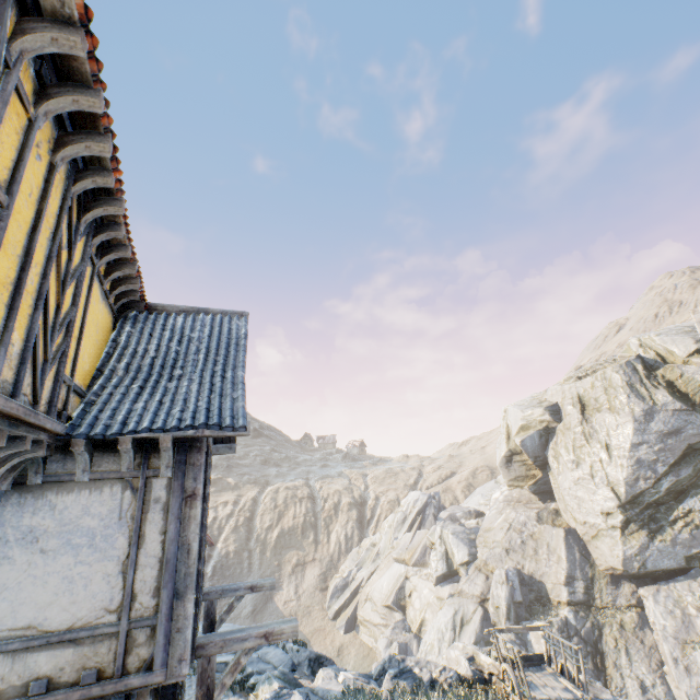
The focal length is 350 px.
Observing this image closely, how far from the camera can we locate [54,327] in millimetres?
3844

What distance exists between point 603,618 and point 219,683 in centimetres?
2853

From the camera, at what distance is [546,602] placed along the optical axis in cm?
2511

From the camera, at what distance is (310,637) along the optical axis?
3247 cm

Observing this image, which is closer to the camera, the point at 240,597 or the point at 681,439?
the point at 240,597

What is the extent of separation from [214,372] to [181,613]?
3557 mm

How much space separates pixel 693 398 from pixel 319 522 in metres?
45.2

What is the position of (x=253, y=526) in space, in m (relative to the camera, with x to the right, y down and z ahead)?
(-14.03, 25.60, 50.72)

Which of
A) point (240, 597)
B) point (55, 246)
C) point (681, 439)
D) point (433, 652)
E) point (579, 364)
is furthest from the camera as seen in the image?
point (579, 364)

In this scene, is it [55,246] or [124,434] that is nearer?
[55,246]

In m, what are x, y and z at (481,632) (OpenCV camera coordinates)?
(9.40, 20.17, 24.97)

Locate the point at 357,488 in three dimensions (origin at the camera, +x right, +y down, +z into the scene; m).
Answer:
(1.24, 24.09, 60.94)

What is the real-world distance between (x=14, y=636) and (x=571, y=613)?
30.6 meters

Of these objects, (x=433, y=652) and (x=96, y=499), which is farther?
(x=433, y=652)

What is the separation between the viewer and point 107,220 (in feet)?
16.3

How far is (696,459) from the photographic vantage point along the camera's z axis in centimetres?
2234

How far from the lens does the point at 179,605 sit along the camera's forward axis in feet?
15.3

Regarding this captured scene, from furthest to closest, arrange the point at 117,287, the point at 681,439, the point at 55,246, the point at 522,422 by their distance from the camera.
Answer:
the point at 522,422
the point at 681,439
the point at 117,287
the point at 55,246

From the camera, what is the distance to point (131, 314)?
24.4ft

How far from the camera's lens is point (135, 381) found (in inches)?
230

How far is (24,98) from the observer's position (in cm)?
280

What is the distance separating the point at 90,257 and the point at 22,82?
2.54m

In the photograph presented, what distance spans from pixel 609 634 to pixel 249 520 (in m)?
43.7
